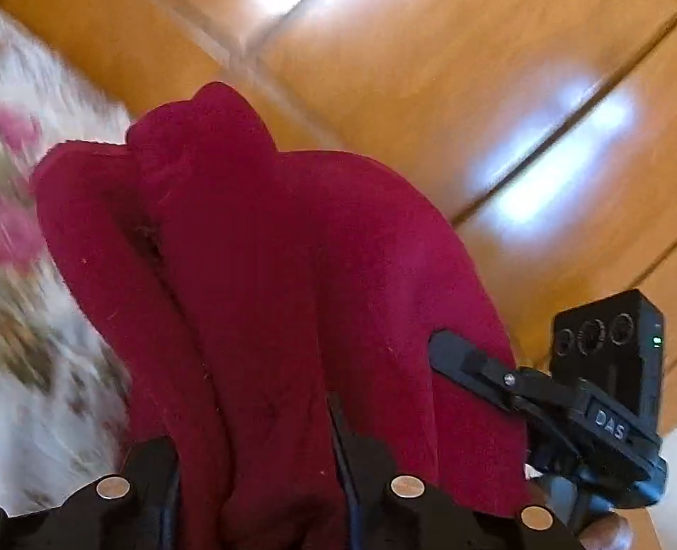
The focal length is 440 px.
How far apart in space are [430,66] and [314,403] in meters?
0.581

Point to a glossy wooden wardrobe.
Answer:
(403, 3)

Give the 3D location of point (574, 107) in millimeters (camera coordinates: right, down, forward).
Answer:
(389, -266, 593)

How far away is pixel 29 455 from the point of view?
150 mm

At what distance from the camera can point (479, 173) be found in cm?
64.5

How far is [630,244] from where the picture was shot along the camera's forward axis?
73.0 cm

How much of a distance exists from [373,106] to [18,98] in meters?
0.448

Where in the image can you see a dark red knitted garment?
[261, 265]

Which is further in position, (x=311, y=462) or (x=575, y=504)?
(x=575, y=504)

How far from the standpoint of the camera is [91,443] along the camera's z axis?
0.185 m

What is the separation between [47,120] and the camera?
326 mm

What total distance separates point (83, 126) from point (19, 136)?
0.094 meters

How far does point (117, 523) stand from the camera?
61 mm

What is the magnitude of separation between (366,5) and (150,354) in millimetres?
572

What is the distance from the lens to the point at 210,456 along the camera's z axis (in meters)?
0.085

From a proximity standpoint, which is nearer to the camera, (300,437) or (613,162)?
(300,437)

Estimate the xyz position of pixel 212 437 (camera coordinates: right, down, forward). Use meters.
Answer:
(-0.027, 0.035, 0.088)

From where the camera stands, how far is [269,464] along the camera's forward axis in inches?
3.31

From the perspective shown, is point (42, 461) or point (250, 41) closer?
point (42, 461)
